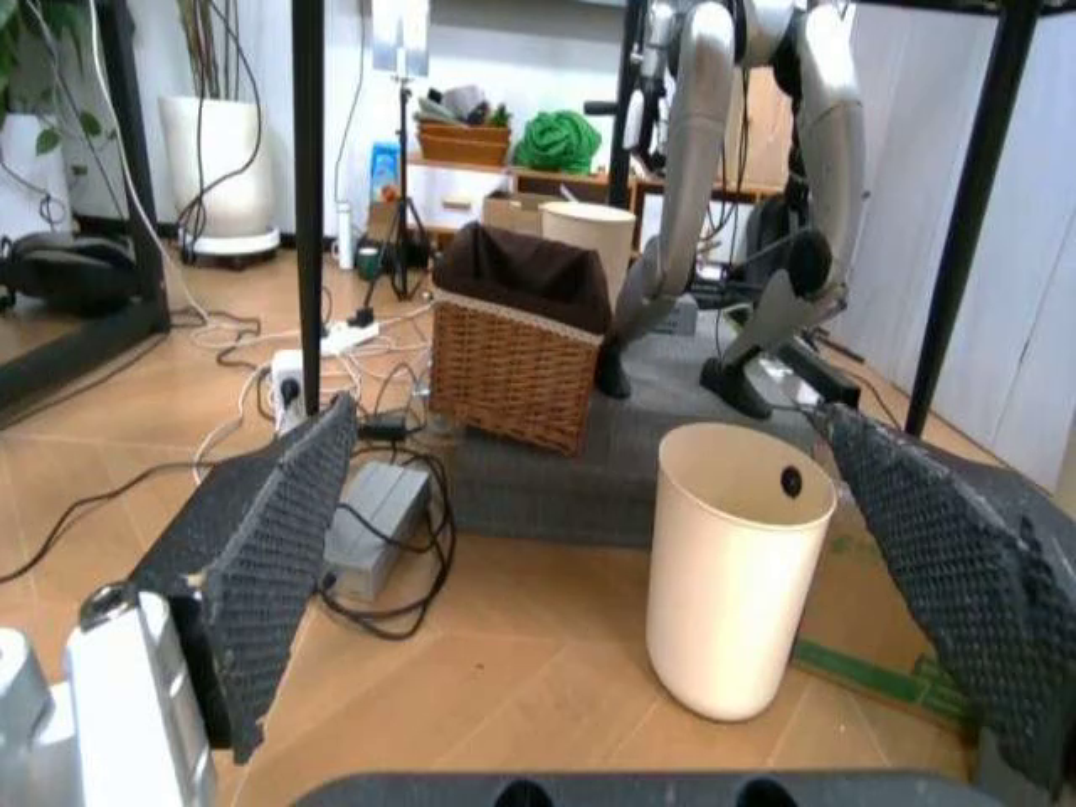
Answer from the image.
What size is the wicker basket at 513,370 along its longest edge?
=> 0.287 m
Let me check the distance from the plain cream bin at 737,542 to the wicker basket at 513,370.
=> 0.482 m
